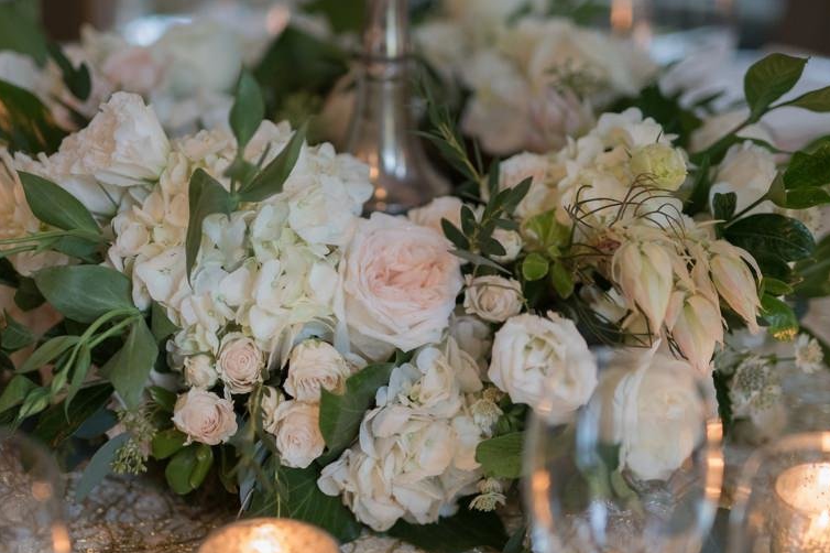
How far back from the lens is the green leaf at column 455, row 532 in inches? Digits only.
36.5

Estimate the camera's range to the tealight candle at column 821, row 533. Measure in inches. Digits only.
31.9

